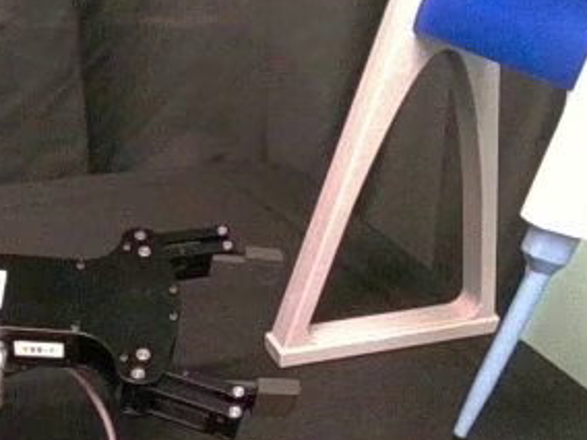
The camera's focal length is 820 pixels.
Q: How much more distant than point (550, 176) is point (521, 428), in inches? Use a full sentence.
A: The distance from the camera to point (521, 428) minus the distance to point (550, 176) comes out to 6.3in.
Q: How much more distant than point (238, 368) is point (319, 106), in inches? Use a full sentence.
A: The distance from the camera to point (319, 106) minus the distance to point (238, 368) comes out to 13.4in.
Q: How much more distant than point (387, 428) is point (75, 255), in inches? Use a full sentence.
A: The distance from the camera to point (75, 255) minus the distance to point (387, 428) comes out to 6.2in.
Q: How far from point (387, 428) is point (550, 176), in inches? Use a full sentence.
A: The vector from point (550, 176) to point (387, 428) has a length of 8.1in.
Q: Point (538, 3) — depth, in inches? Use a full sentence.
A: The distance between the lens and point (538, 3) is 15.2in.
